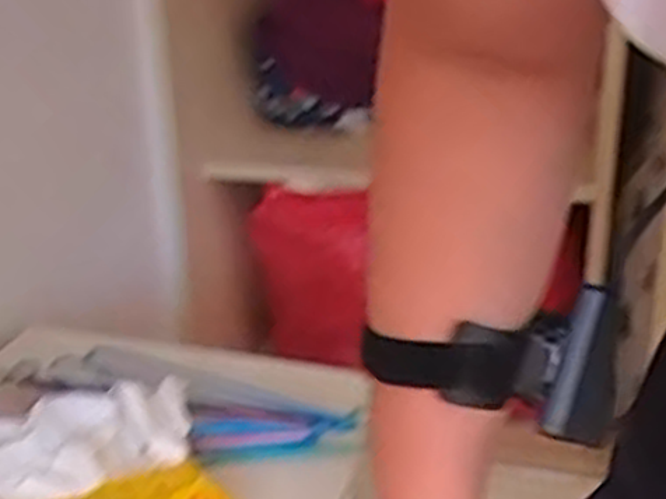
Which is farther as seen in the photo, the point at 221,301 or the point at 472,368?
the point at 221,301

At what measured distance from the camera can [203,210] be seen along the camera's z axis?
1282 mm

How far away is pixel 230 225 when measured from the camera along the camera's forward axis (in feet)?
4.381

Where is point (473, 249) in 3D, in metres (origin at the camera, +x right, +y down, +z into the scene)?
(0.057, 0.000, 0.426)

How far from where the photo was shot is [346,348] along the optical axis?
1334mm

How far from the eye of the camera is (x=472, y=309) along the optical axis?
432 mm

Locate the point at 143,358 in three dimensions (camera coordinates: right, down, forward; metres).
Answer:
(-0.175, 0.101, 0.933)

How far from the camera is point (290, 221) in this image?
4.430 ft

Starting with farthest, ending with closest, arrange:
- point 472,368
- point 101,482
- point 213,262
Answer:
point 213,262 > point 101,482 > point 472,368

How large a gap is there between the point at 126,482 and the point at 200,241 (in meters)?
0.623

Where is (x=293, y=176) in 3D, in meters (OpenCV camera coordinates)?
(-0.050, -0.089, 1.265)

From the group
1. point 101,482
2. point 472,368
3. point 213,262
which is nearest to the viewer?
point 472,368

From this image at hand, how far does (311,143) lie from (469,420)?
3.013ft

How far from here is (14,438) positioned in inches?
27.05

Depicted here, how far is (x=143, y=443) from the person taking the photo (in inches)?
28.55

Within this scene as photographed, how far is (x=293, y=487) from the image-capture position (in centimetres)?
74.8

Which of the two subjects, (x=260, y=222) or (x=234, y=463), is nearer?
(x=234, y=463)

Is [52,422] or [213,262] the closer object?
[52,422]

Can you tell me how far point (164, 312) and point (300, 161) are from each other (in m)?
0.254

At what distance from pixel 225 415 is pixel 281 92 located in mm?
636

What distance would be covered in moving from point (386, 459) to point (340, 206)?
0.879m

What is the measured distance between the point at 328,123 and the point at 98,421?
28.28 inches

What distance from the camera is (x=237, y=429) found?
0.789 m
